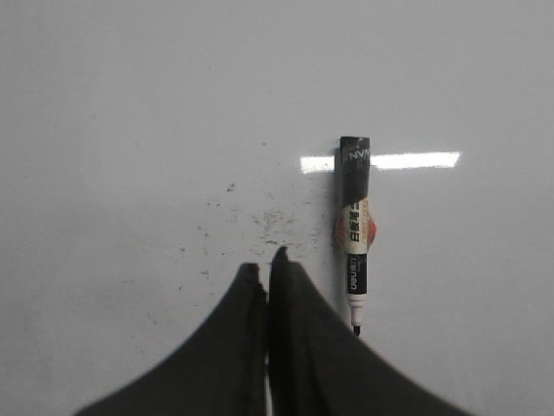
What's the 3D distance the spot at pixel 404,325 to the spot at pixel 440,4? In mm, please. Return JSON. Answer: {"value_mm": 238}
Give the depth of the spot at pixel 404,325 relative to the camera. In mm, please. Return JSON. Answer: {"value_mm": 362}
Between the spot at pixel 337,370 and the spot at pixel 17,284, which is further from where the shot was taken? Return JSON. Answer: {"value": "spot at pixel 17,284"}
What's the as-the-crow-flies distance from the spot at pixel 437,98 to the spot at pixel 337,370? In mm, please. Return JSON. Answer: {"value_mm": 322}
